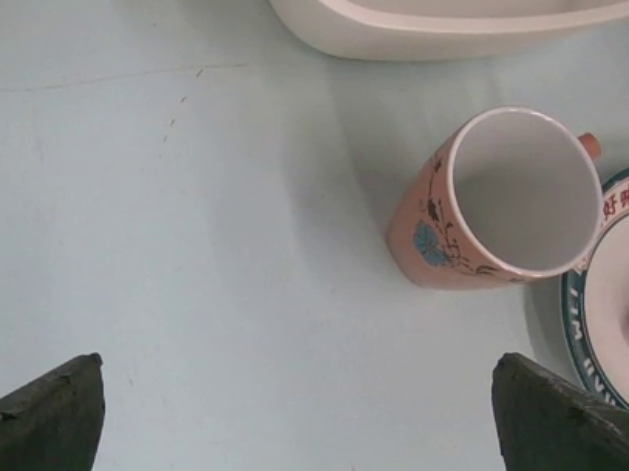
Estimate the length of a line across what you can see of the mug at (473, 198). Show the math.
Real span ≈ 9.4 cm
Opposite edges: (404, 198), (601, 198)
Apparent span = 601 − 404 = 197 px
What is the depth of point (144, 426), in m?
0.338
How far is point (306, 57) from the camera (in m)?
0.399
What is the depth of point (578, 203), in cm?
32.1
